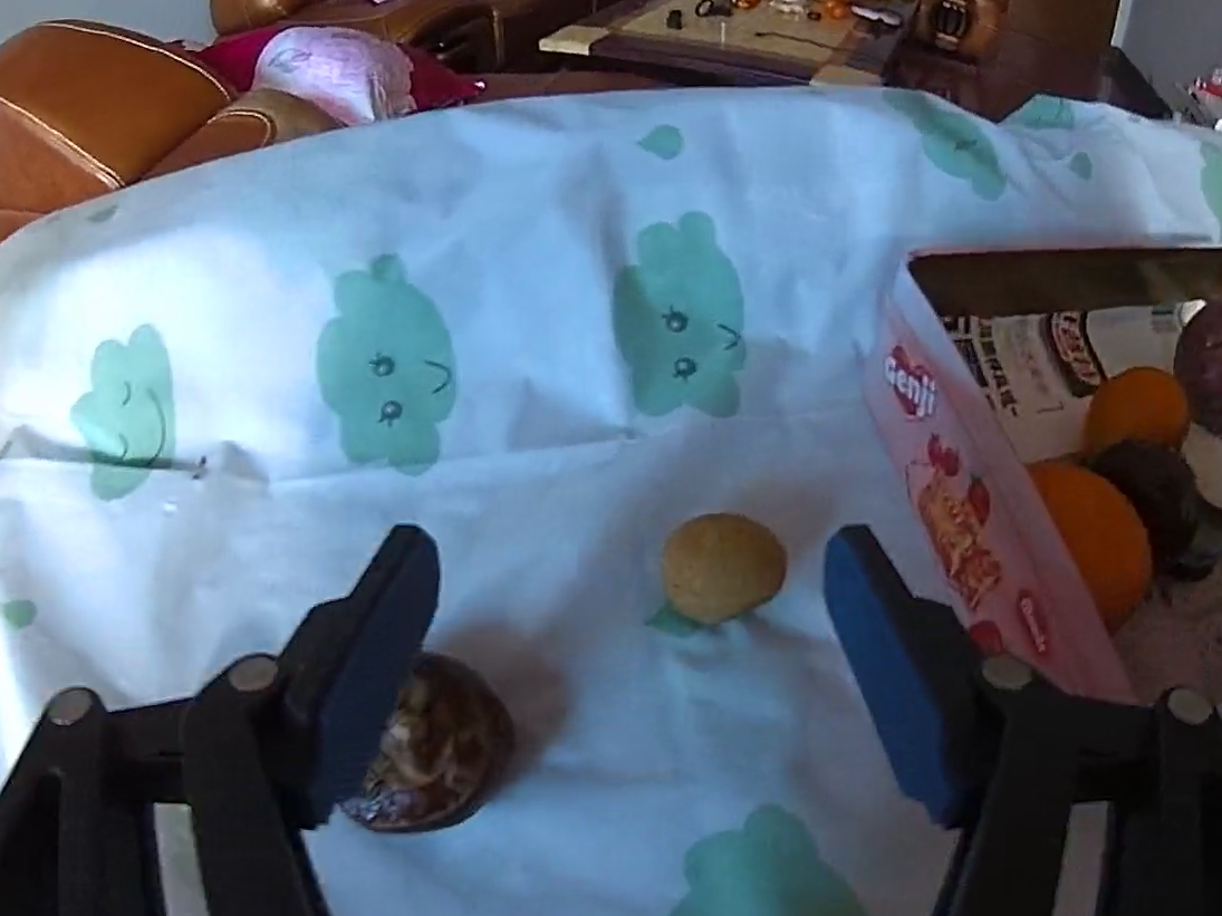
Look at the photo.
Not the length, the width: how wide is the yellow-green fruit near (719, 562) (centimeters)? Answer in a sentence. The yellow-green fruit near (719, 562) has a width of 2.8 centimeters.
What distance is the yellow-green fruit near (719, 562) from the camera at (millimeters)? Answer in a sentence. The z-distance from the camera to the yellow-green fruit near (719, 562) is 147 millimeters.
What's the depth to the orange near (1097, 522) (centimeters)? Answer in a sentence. Looking through the camera, the orange near (1097, 522) is about 12.6 centimeters away.
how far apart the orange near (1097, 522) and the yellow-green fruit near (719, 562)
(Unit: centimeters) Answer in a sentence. In the real scene, the orange near (1097, 522) and the yellow-green fruit near (719, 562) are separated by 8.9 centimeters, point to point.
